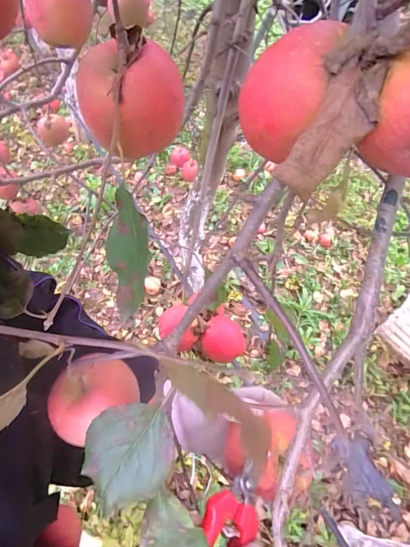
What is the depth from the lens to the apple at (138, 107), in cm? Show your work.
Edges: (146, 39), (146, 157)
True span across the line of sight ≈ 8.9 cm
Span in pixels = 157 - 39 = 118 px
Focal length ≈ 330 px
Depth = focal length × true span / span in pixels = 330 × 8.9 / 118 = 24.9 cm
